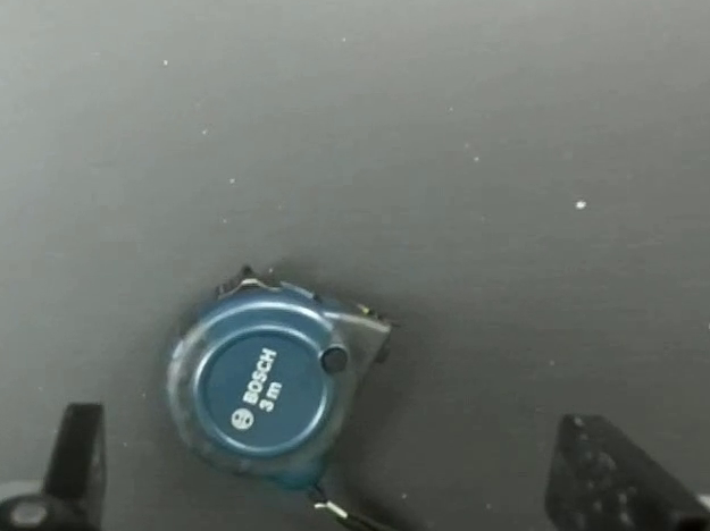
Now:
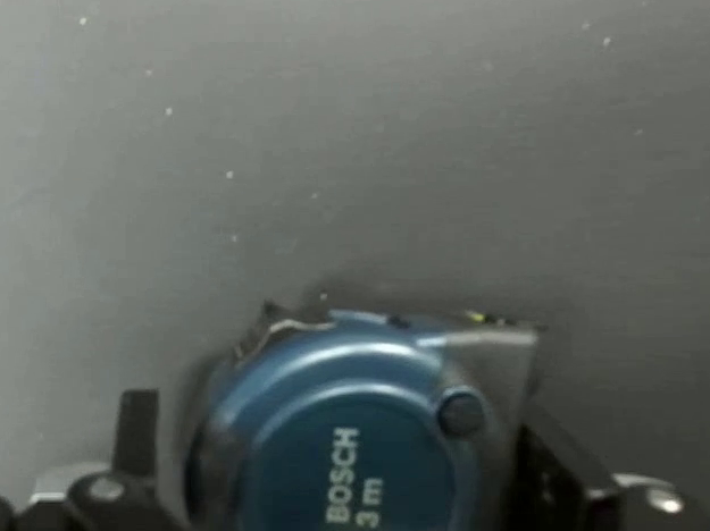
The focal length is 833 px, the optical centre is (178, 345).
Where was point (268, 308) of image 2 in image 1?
[246, 269]
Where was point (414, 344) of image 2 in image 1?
[321, 313]
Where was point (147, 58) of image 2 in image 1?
[205, 96]
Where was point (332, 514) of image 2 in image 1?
[247, 397]
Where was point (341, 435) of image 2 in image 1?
[266, 353]
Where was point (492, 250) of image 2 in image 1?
[386, 267]
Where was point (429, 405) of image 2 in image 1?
[319, 350]
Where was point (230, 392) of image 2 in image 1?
[207, 313]
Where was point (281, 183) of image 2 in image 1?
[268, 194]
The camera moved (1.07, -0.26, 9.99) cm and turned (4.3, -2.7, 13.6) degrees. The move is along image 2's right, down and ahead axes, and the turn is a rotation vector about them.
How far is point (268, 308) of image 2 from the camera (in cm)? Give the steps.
In image 1: (246, 269)
Lens distortion: small
Without the rotation = (246, 269) rotated by (-4.3, 2.7, -13.6) degrees = (272, 312)
Parallax in x = 272 - 268 = 4 px, too small to triangulate
Estimated depth ≈ 16.7 cm
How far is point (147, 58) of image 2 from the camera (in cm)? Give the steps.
In image 1: (205, 96)
Lens distortion: small
Without the rotation = (205, 96) rotated by (-4.3, 2.7, -13.6) degrees = (192, 158)
Parallax in y = 158 - 58 = 100 px
Pixels from centre = 158 - 345 = -187 px
Depth = (focal length × move down - pixels from centre × move ahead) / parallax = (833 × (-0.26) - (-187) × 9.99) / 100 = (-216.58 - (-1868.13)) / 100 = 1651.55 / 100 = 16.5 cm
